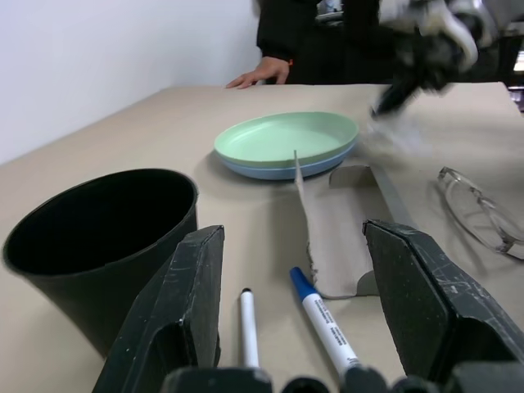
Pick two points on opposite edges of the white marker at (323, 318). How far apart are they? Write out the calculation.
True size ≈ 1.3 cm
Opposite edges: (312, 325), (331, 314)
Apparent size = √((331 − 312)² + (325 − 314)²) = 22 px
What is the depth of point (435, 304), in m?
0.063
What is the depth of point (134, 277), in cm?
12.7
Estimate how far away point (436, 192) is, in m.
0.303
